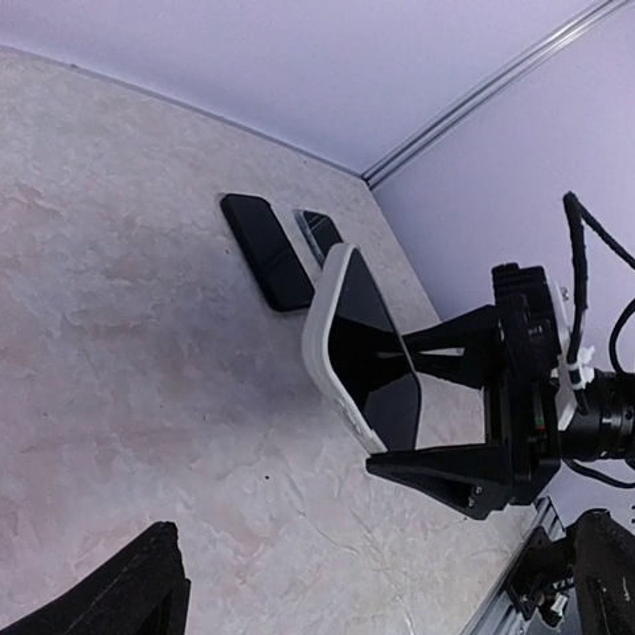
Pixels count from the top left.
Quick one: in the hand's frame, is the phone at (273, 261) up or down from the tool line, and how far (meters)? down by 0.076
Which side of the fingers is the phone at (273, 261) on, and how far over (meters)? left by 0.108
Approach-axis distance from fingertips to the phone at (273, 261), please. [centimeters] 41.2
